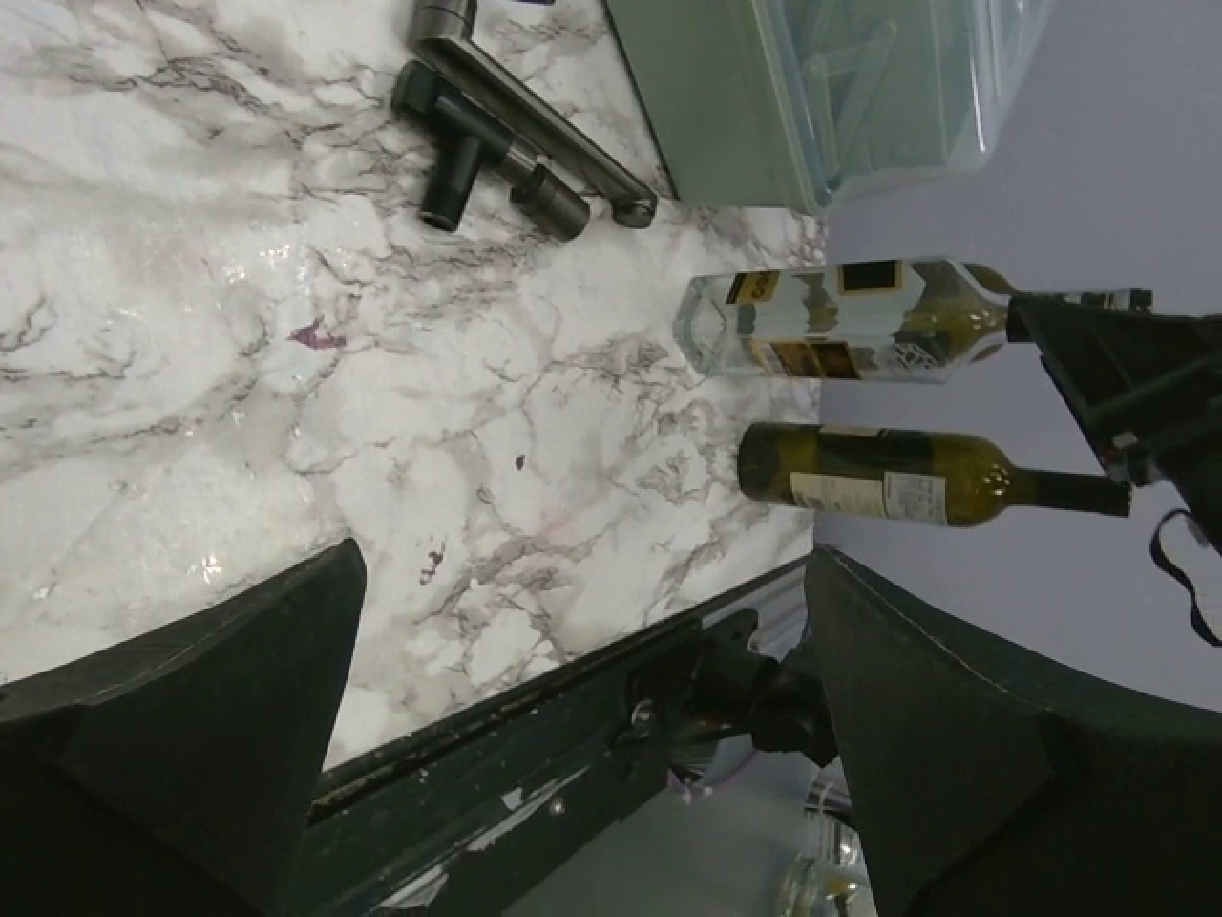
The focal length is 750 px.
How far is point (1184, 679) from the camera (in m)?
0.705
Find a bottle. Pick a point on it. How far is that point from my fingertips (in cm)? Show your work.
Where the fingertips would meet: at (583, 563), depth ≈ 14.9 cm
Bottle: at (913, 319), depth ≈ 45.9 cm
Ahead = object depth - fingertip depth = 45.9 - 14.9 = 31.0 cm
Right of the fingertips ≈ 18.9 cm
Down from the fingertips ≈ -11.0 cm
Distance = sqrt(ahead^2 + right^2 + down^2) = sqrt(31.0^2 + 18.9^2 + (-11.0)^2) = 37.9 cm
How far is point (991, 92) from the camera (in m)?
0.414
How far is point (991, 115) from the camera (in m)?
0.420
